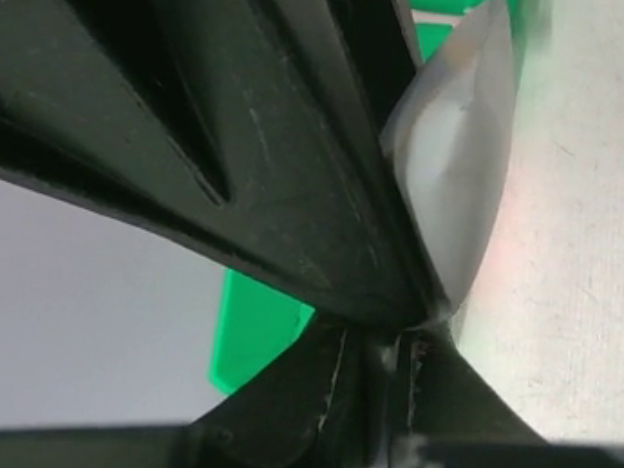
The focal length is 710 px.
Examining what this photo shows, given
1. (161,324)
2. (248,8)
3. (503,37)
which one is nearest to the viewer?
(248,8)

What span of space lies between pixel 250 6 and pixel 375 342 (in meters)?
0.05

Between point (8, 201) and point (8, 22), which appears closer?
point (8, 22)

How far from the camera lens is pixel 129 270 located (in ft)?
2.12

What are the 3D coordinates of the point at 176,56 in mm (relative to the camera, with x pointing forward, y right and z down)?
(94, -17, -23)

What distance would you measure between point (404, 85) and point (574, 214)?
31.2cm

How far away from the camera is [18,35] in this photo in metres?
0.10

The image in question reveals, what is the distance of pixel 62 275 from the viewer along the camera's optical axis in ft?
2.00

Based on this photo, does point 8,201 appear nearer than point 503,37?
No

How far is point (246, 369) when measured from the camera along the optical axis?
0.60 meters

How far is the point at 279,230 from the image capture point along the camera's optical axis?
0.11 meters

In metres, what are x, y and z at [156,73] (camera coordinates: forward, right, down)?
(0.094, -0.020, -0.021)

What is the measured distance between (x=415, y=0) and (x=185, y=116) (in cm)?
44.2

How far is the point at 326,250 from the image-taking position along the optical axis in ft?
0.35

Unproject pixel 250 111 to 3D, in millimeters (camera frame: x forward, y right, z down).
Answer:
(93, -8, -16)

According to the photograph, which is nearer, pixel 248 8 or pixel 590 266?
pixel 248 8

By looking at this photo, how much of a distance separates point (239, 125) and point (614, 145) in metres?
0.35

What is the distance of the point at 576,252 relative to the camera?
409 millimetres

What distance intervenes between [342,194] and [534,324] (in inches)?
14.44

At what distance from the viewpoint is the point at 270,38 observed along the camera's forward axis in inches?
3.27

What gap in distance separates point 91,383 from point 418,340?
571 mm

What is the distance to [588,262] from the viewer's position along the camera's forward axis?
1.321 feet

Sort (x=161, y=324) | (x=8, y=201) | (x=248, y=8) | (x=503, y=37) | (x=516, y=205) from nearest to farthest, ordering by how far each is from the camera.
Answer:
(x=248, y=8), (x=503, y=37), (x=516, y=205), (x=8, y=201), (x=161, y=324)
